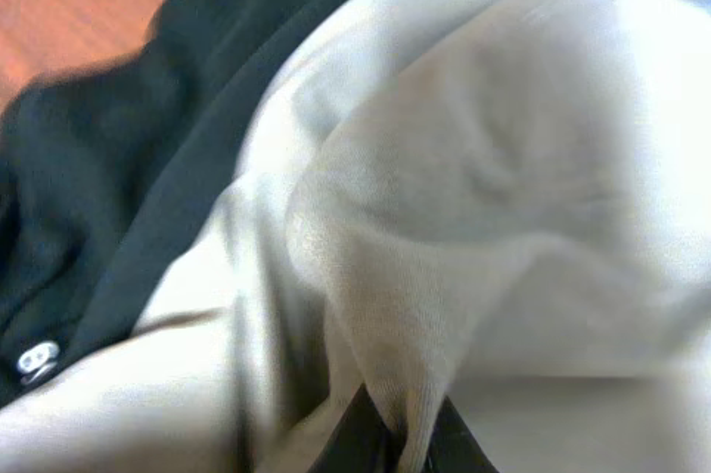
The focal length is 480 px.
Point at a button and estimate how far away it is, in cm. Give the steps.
Location: (42, 354)
Endpoints: (20, 370), (57, 347)
Span in the image = √((57 - 20)² + (370 - 347)²) = 44 px
Real span ≈ 1.4 cm
Depth = focal length · real span / span in the image = 480 · 1.4 / 44 = 15.3 cm
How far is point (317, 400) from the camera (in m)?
0.154
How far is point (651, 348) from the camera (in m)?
0.182
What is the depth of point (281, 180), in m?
0.163
